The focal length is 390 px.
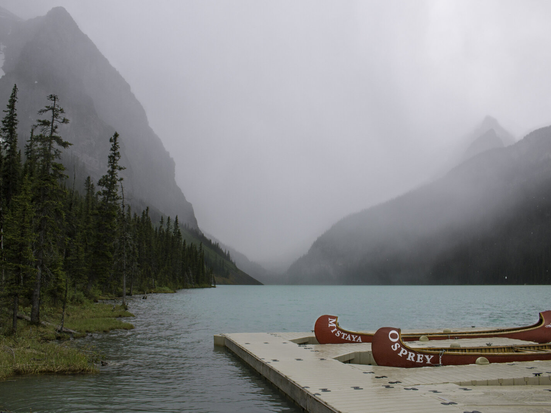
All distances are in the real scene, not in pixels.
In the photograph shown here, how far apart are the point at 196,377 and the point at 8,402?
691 centimetres

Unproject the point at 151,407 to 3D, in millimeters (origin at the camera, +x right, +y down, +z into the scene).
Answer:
(-3785, 6153, 11984)

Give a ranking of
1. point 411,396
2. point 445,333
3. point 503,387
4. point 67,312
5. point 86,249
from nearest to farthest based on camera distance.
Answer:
point 411,396, point 503,387, point 445,333, point 67,312, point 86,249

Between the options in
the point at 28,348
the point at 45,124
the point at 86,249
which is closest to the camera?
the point at 28,348

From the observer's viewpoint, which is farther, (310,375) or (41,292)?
(41,292)

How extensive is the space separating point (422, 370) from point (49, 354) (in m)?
15.8

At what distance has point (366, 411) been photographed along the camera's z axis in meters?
9.03

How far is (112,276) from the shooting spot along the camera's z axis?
67137mm

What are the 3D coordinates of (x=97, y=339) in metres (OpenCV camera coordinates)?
(-12.15, 9.05, 26.65)

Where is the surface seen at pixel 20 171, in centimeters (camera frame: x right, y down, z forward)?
(-3468, -475, 5311)

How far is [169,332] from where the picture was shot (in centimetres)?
3199

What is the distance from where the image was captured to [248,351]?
19.2 metres

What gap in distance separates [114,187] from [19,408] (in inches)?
1817

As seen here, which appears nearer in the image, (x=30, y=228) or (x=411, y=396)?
(x=411, y=396)

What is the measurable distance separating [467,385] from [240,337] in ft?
47.8

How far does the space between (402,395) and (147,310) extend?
47.3 meters

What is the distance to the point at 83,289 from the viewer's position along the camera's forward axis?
5393cm

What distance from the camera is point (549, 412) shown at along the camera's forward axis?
949cm

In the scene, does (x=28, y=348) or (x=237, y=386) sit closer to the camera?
(x=237, y=386)

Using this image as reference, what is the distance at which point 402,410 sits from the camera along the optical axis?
905 centimetres

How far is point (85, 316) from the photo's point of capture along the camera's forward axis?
36163mm

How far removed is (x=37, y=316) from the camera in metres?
27.5

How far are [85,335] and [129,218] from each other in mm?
52348
